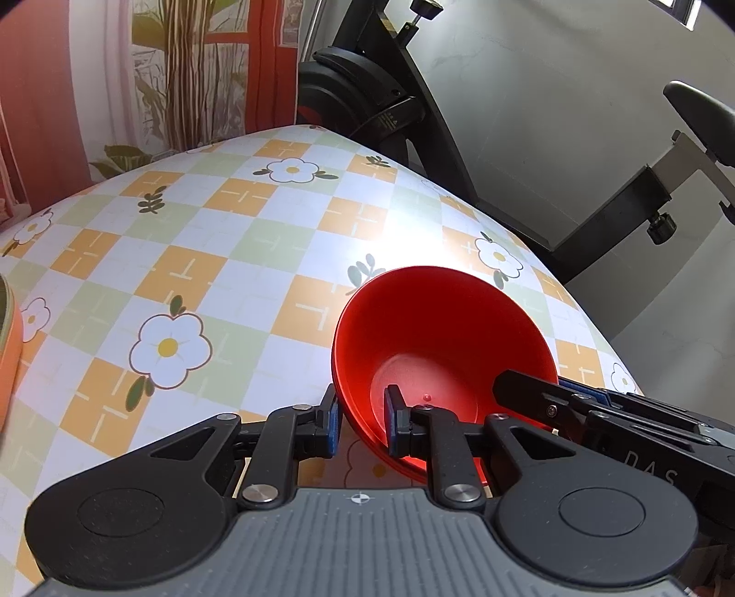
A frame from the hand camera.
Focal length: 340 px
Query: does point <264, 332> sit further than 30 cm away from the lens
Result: nope
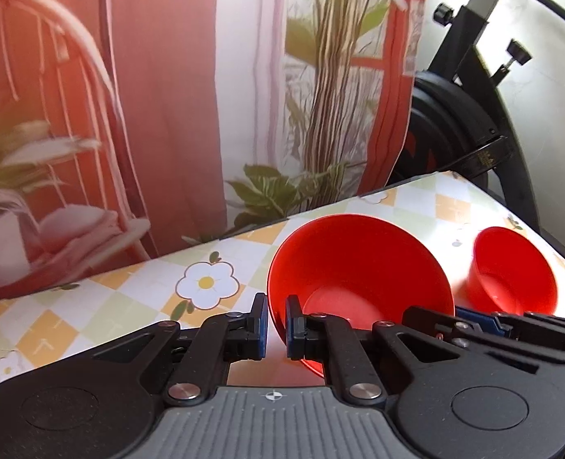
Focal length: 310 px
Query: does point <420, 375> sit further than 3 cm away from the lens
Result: yep
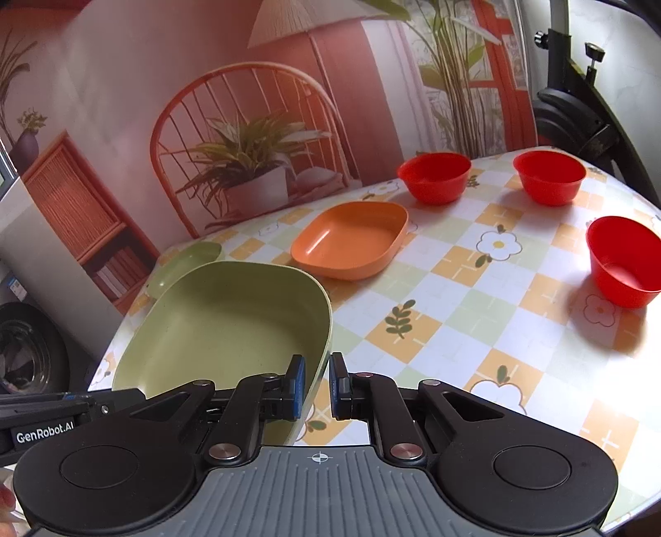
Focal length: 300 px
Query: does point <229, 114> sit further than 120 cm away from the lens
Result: nope
